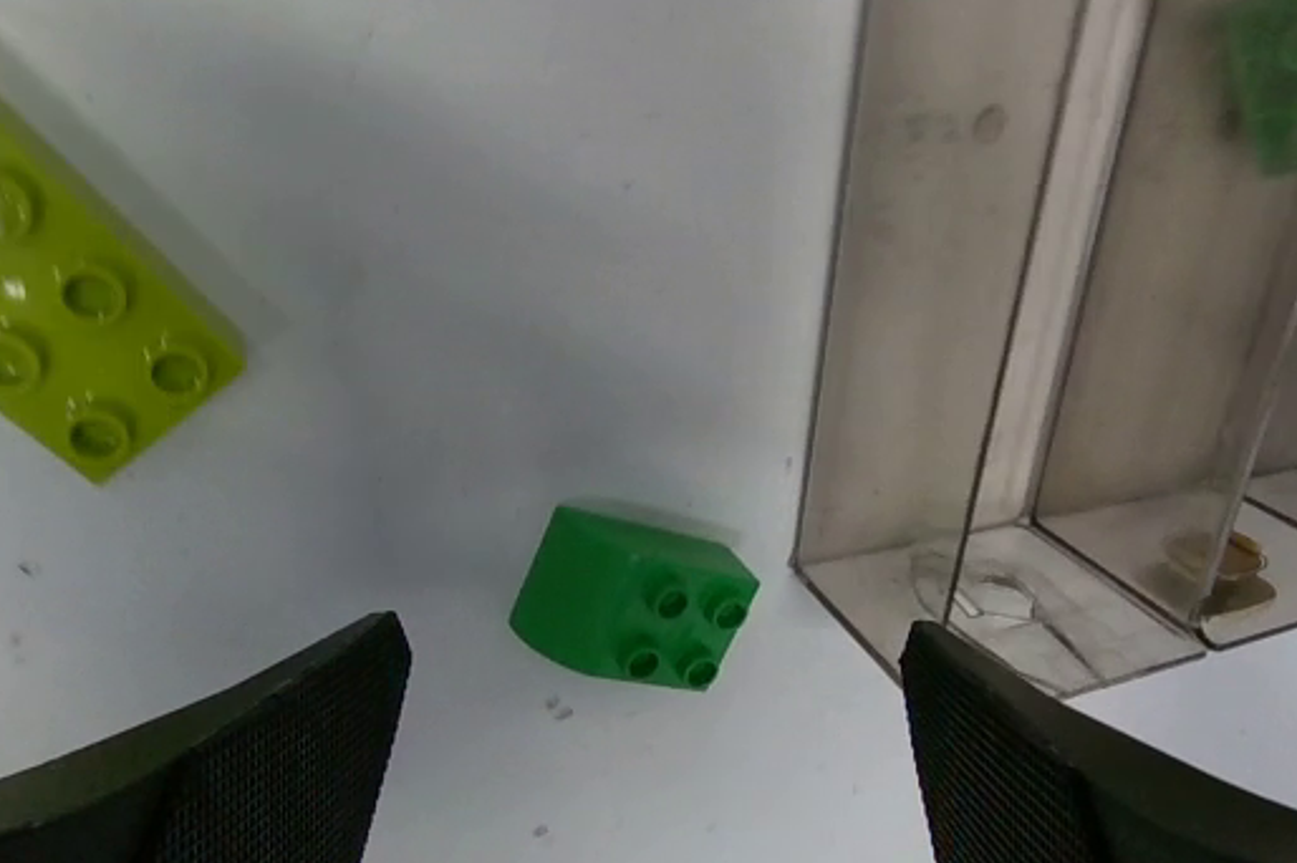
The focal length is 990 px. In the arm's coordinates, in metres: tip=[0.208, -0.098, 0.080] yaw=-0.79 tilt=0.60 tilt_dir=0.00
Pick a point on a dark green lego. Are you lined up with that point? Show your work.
Dark green lego: pixel (632, 601)
Spot straight below the gripper: (512, 455)
Error right in the picture ≈ 0.019 m
Error up in the picture ≈ -0.030 m
Picture right, in the arm's axes = (cos(yaw), sin(yaw)) = (cos(-0.79), sin(-0.79)) = (0.704, -0.710)
Picture up, in the arm's axes = (-sin(yaw), cos(yaw)) = (0.710, 0.704)
Move = error right · picture right + error up · picture up = 0.019 · (0.704, -0.710) + (-0.030) · (0.710, 0.704) = (-0.008, -0.035) m
New position = tip + move = (0.208, -0.098) + (-0.008, -0.035) = (0.200, -0.133) m
Length of the move = √((-0.008)² + (-0.035)²) = 0.036 m
Lined up (within 0.02 m)? 0.036 ≥ 0.02, so no
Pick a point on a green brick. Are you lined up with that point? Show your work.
Green brick: pixel (21, 281)
Spot straight below the gripper: (512, 455)
Error right in the picture ≈ -0.075 m
Error up in the picture ≈ 0.049 m
Picture right, in the arm's axes = (cos(yaw), sin(yaw)) = (cos(-0.79), sin(-0.79)) = (0.704, -0.710)
Picture up, in the arm's axes = (-sin(yaw), cos(yaw)) = (0.710, 0.704)
Move = error right · picture right + error up · picture up = -0.075 · (0.704, -0.710) + 0.049 · (0.710, 0.704) = (-0.018, 0.088) m
New position = tip + move = (0.208, -0.098) + (-0.018, 0.088) = (0.190, -0.010) m
Length of the move = √((-0.018)² + 0.088²) = 0.090 m
Lined up (within 0.02 m)? 0.090 ≥ 0.02, so no
